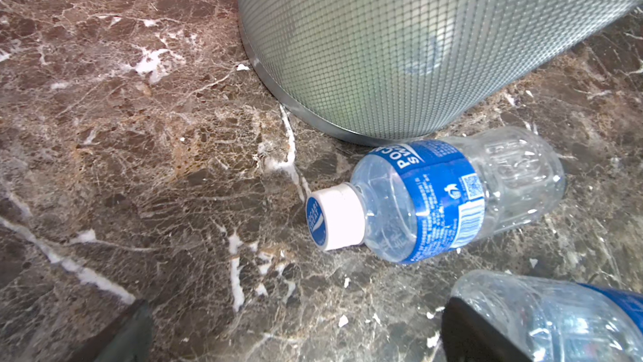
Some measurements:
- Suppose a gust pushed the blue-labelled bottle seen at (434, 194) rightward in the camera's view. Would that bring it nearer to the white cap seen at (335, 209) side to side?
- No
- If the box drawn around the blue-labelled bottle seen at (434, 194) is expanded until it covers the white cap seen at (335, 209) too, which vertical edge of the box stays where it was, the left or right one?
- Right
